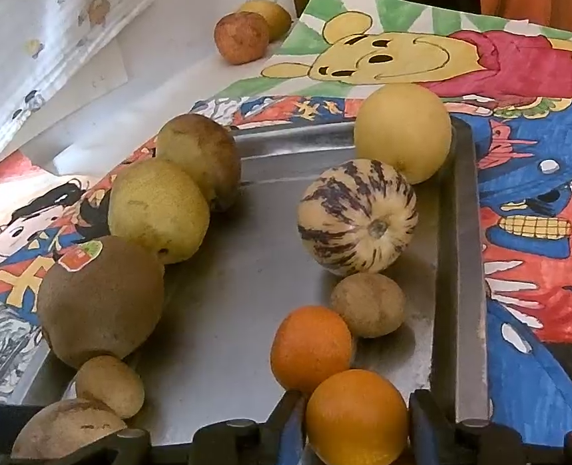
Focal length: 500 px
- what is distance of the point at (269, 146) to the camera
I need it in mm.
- 345 mm.
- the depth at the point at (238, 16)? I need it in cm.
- 52.5 cm.
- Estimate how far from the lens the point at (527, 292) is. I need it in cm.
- 19.1 cm.
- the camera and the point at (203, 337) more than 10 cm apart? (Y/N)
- Y.
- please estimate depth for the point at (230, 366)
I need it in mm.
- 204 mm.
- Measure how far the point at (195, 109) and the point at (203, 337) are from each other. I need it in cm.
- 28.2 cm.
